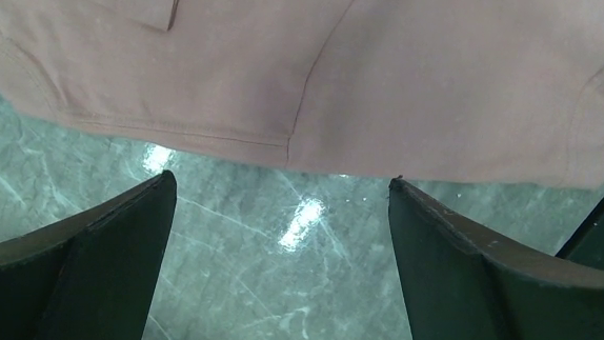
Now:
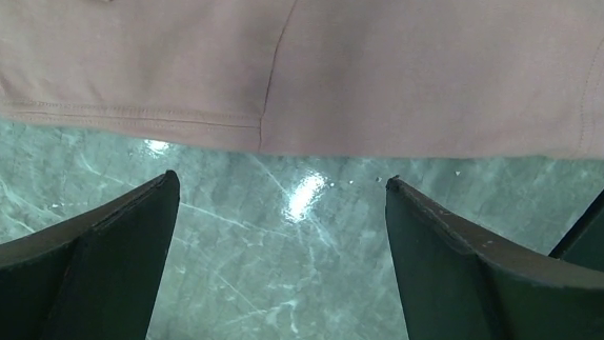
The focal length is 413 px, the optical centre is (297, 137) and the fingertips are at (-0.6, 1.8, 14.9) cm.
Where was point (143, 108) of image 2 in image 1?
[186, 124]
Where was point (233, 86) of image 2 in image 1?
[266, 109]
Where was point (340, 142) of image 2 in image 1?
[357, 163]
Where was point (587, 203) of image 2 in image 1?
[573, 228]
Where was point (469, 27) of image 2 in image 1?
[472, 69]
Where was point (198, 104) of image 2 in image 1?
[235, 123]
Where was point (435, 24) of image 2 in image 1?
[442, 65]
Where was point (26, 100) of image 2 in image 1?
[85, 111]
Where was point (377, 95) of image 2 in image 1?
[391, 123]
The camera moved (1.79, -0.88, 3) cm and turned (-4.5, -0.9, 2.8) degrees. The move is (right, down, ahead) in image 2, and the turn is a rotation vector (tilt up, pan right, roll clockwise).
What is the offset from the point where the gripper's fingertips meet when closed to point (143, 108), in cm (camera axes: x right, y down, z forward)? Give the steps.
Match in image 1: (186, 124)
Lens distortion: small
Without the rotation = (186, 124) rotated by (4.5, 0.9, -2.8) degrees = (191, 97)
Disparity in x = 191 - 143 = 48 px
Pixels from centre = 191 - 297 = -106 px
Depth = (focal length · move right - pixels from centre · move ahead) / disparity = (413 · 1.79 - (-106) · 3) / 48 = (739.27 - (-318)) / 48 = 1057.27 / 48 = 22.0 cm
Right of the camera = (x - centre x) · depth / focal length = (143 - 297) · 22.0 / 413 = -8.2 cm
Down from the camera = (y - centre y) · depth / focal length = (108 - 137) · 22.0 / 413 = -1.5 cm
Offset = (right, down, depth) - fingertips = (-8.2, -1.5, 22.0) - (-0.6, 1.8, 14.9) = (-7.6, -3.3, 7.1) cm
If I closed now, would that point be between the fingertips? no
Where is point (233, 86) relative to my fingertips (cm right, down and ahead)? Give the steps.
Match in image 1: (266, 109)
Lens distortion: small
Without the rotation = (266, 109) rotated by (4.5, 0.9, -2.8) degrees = (270, 78)
Disparity in x = 270 - 233 = 37 px
Pixels from centre = 270 - 297 = -27 px
Depth = (focal length · move right - pixels from centre · move ahead) / disparity = (413 · 1.79 - (-27) · 3) / 37 = (739.27 - (-81)) / 37 = 820.27 / 37 = 22.2 cm
Right of the camera = (x - centre x) · depth / focal length = (233 - 297) · 22.2 / 413 = -3.4 cm
Down from the camera = (y - centre y) · depth / focal length = (86 - 137) · 22.2 / 413 = -2.7 cm
Offset = (right, down, depth) - fingertips = (-3.4, -2.7, 22.2) - (-0.6, 1.8, 14.9) = (-2.8, -4.5, 7.3) cm
If I closed now, would that point be between the fingertips? no
